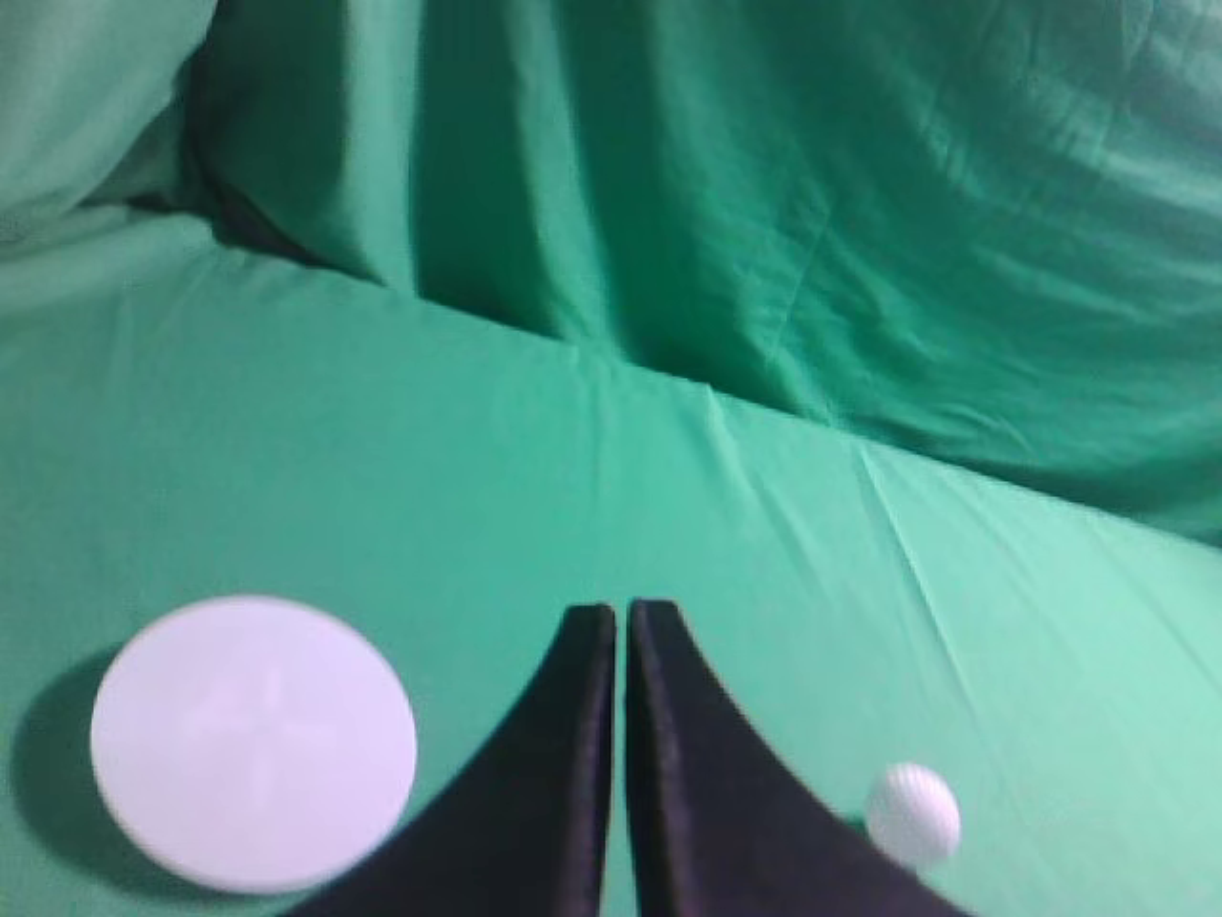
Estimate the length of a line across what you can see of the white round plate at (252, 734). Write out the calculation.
True size ≈ 11.5 cm
Opposite edges: (90, 745), (415, 745)
Size in pixels = 415 - 90 = 325 px
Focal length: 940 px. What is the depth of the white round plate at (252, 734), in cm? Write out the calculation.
Depth = focal length × true size / size in pixels = 940 × 11.5 / 325 = 33.3 cm
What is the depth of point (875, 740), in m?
0.49
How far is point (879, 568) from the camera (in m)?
0.63
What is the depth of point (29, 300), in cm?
53.9
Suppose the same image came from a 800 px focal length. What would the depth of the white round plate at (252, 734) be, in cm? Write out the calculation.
Depth = focal length × true size / size in pixels = 800 × 11.5 / 325 = 28.3 cm
